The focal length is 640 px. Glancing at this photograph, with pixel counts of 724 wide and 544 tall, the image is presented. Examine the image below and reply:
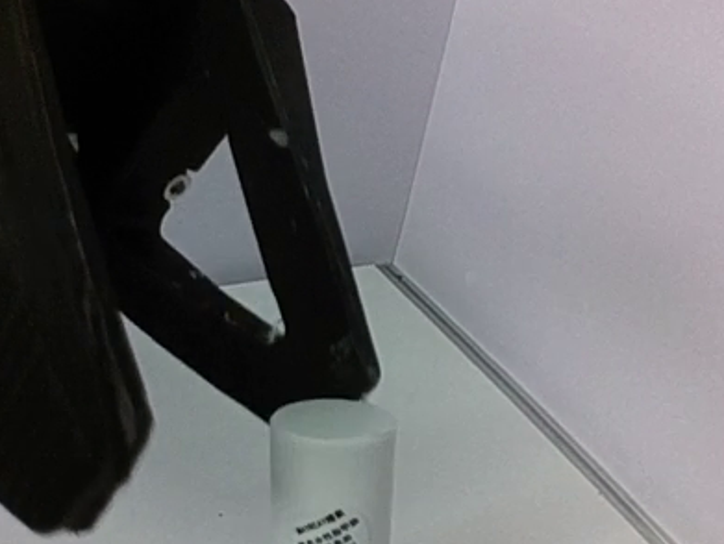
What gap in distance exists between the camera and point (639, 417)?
2.082 ft

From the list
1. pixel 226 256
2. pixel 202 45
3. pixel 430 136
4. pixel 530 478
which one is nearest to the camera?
pixel 202 45

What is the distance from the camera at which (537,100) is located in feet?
2.343

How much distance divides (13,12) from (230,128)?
55 mm

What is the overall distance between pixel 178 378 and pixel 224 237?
23.0cm

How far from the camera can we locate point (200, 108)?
0.111m

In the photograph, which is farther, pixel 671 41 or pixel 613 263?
pixel 613 263

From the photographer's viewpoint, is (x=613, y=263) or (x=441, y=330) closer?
(x=613, y=263)

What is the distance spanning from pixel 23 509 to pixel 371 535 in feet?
0.137

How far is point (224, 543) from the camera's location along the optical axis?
48.7 centimetres

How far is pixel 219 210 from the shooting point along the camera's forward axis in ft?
2.601

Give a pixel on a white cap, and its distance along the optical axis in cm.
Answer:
(330, 513), 7.2 cm

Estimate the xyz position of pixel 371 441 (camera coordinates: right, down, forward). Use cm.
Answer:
(0.1, 2.1, 7.6)

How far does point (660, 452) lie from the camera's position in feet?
2.007

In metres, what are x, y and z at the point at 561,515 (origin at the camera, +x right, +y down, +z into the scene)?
(0.203, 0.240, 0.587)

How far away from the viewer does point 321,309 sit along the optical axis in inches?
3.74

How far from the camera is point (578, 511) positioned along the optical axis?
23.41 inches
